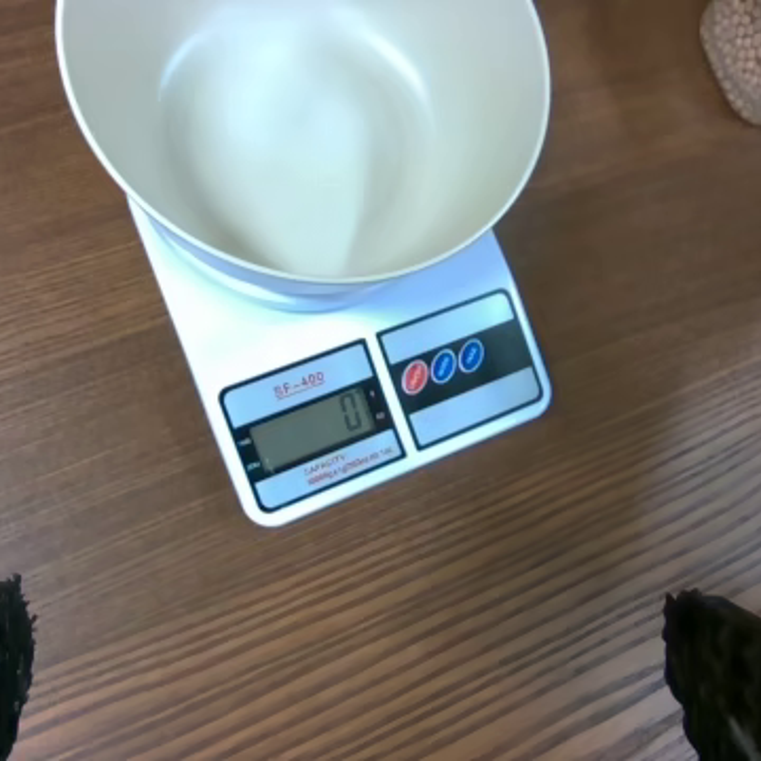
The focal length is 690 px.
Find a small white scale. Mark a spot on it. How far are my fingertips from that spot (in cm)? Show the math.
Where the fingertips would meet: at (358, 624), depth ≈ 9.5 cm
Small white scale: at (356, 390), depth ≈ 29.7 cm
Forward = object depth − fingertip depth = 29.7 − 9.5 = 20.2 cm
Right of the fingertips ≈ -0.3 cm
Down from the fingertips ≈ -3.0 cm
Distance = √(forward² + right² + down²) = √(20.2² + (-0.3)² + (-3.0)²) = 20.4 cm
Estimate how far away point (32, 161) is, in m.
0.304
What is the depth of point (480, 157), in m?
0.270
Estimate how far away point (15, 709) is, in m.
0.093
